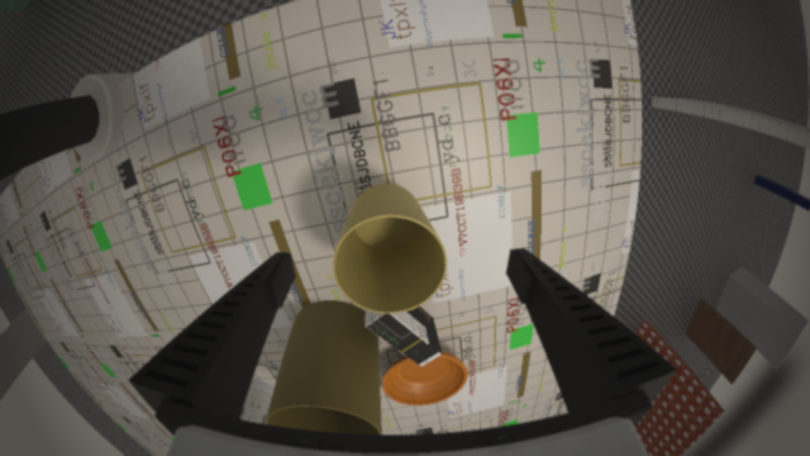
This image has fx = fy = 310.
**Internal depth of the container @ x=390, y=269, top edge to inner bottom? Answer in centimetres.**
8.2

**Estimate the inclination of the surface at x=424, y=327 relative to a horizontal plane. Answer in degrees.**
90

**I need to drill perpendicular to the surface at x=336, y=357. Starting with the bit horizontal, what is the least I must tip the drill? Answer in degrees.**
0

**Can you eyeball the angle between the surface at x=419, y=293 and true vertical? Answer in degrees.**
4

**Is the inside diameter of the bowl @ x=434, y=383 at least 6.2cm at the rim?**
Yep.

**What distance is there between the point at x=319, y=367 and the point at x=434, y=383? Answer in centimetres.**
19.2

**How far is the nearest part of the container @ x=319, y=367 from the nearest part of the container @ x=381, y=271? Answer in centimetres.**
6.4

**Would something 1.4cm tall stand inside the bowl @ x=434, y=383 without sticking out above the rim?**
Yep.

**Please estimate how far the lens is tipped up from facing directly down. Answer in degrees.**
24

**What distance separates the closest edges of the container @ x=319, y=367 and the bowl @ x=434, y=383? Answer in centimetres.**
1.7

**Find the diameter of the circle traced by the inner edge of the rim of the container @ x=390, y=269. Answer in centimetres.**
6.9

